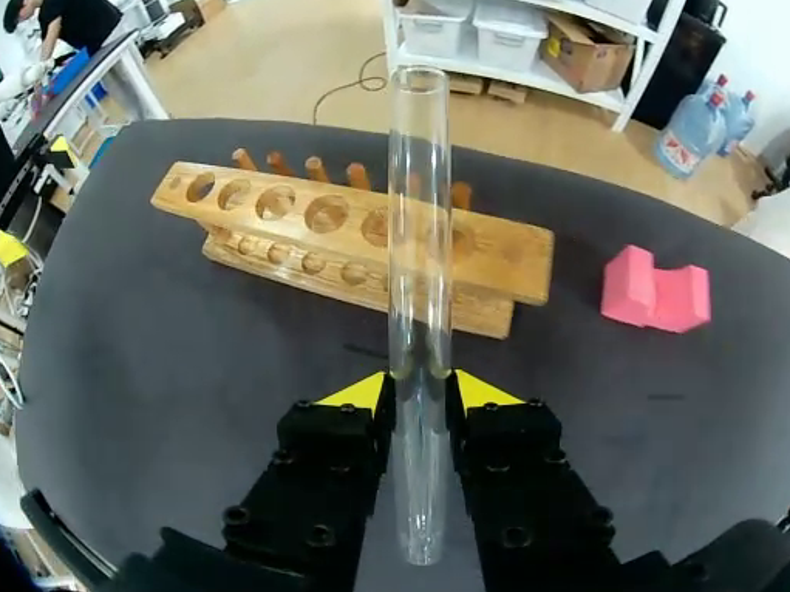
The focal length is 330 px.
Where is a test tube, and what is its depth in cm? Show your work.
Position in the image: (416, 254)
Edges: (388, 315), (450, 315)
Apparent span = 450 - 388 = 62 px
Physical span: about 2.1 cm
Depth = focal length * physical span / apparent span = 330 * 2.1 / 62 = 11.2 cm
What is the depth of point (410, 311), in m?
0.10
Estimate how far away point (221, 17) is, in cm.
220.2
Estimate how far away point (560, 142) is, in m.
1.29
